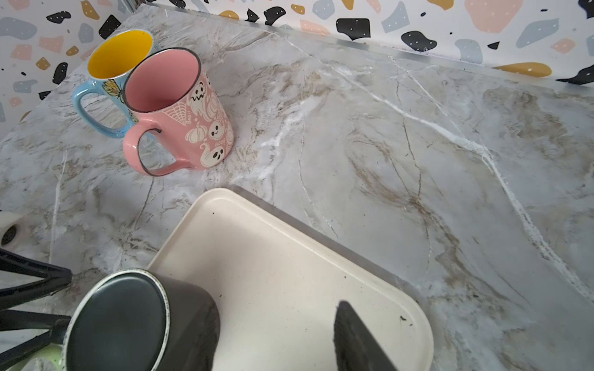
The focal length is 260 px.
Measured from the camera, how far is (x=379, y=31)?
0.41 m

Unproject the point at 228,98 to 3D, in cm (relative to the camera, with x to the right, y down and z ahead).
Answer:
(-10.7, -12.7, 39.2)

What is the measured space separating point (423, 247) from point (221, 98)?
12.90 inches

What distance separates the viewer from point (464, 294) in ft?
0.85

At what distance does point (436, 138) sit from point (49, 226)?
1.690ft

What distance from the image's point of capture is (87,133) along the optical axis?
0.40 meters

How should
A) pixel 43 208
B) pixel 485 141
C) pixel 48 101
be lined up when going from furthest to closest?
pixel 48 101
pixel 43 208
pixel 485 141

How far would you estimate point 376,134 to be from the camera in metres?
0.34

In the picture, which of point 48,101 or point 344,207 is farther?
point 48,101

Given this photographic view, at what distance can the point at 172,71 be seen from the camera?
288 mm

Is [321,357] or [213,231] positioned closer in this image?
[321,357]

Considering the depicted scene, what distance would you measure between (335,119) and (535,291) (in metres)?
0.25

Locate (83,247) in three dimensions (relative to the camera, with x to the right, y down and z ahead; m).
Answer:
(-0.272, 0.073, 0.316)

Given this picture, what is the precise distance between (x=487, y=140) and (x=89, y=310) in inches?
16.41

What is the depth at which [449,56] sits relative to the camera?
398 millimetres

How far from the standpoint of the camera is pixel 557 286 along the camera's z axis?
0.26 metres

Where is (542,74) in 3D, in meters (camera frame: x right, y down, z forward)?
(0.323, -0.139, 0.368)

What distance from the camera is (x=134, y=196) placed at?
1.110 ft

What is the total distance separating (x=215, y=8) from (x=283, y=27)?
0.530ft

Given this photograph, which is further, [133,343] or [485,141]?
[485,141]

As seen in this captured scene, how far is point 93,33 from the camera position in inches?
21.11

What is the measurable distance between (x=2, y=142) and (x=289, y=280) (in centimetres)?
55.0

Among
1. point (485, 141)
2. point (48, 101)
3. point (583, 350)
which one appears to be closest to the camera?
point (583, 350)
